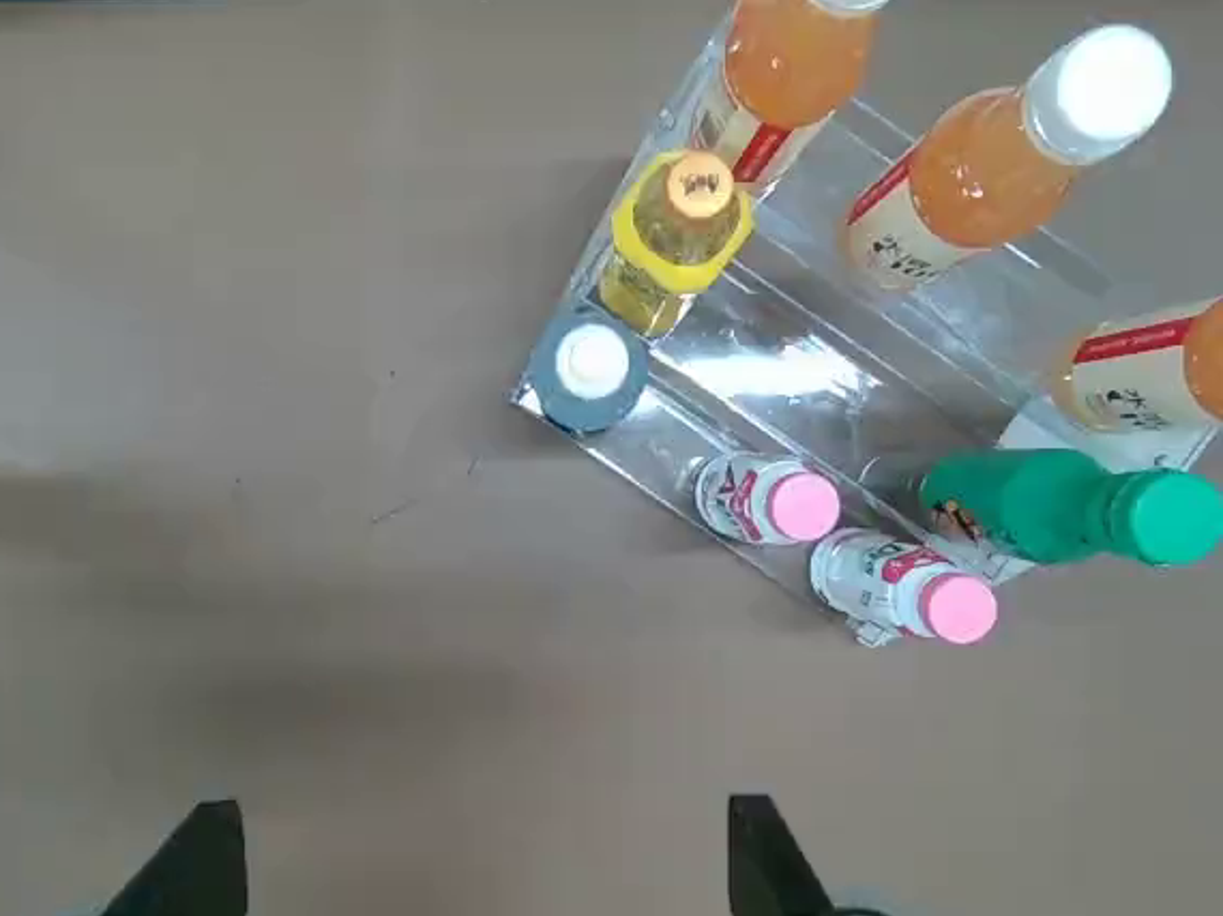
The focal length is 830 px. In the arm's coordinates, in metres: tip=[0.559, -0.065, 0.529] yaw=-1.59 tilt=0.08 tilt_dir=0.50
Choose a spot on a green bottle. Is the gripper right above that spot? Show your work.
Green bottle: pixel (1048, 507)
Going straight down, the gripper lands at: (557, 549)
Gap right in the picture ≈ 0.264 m
Gap up in the picture ≈ 0.041 m
Picture right, in the arm's axes = (cos(yaw), sin(yaw)) = (cos(-1.59), sin(-1.59)) = (-0.019, -1.000)
Picture up, in the arm's axes = (-sin(yaw), cos(yaw)) = (1.000, -0.019)
Move = gap right · picture right + gap up · picture up = 0.264 · (-0.019, -1.000) + 0.041 · (1.000, -0.019) = (0.036, -0.265) m
Target = tip + move = (0.559, -0.065) + (0.036, -0.265) = (0.595, -0.330) m
Distance to move = √(0.036² + (-0.265)²) = 0.267 m
Lined up (within 0.02 m)? 0.267 ≥ 0.02, so no
